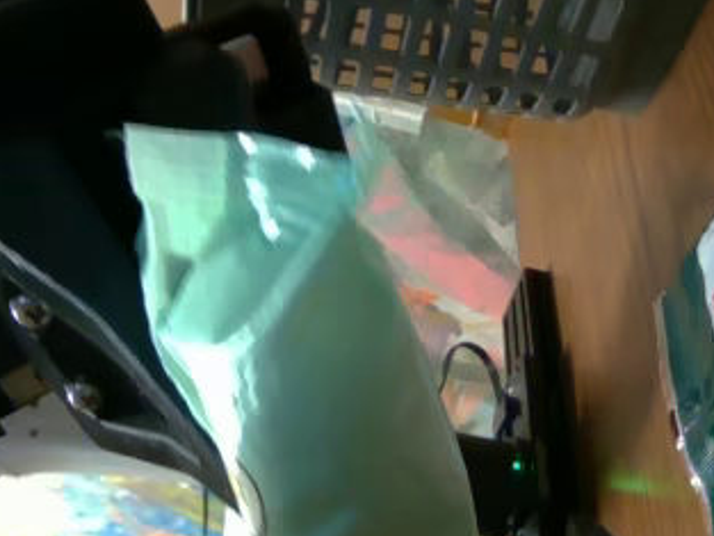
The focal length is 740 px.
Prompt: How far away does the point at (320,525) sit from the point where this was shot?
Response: 3.0 inches

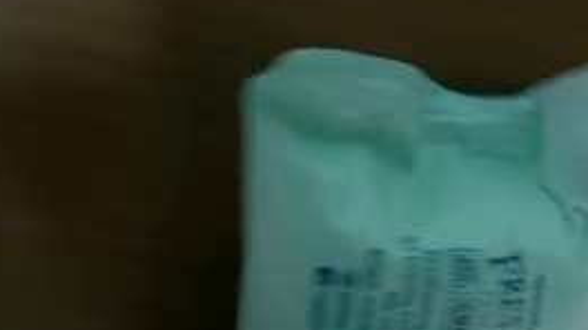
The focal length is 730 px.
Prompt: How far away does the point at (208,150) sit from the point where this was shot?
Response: 3.5 inches

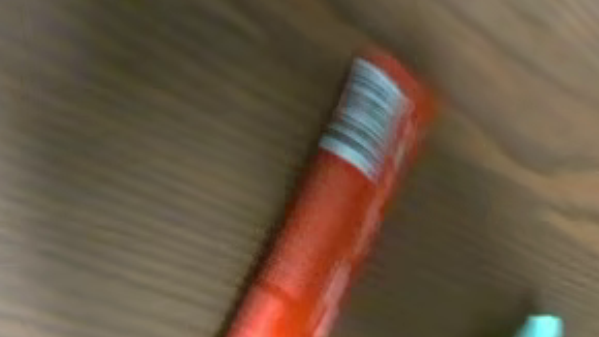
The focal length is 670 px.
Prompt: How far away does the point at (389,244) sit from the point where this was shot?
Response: 9.0 inches

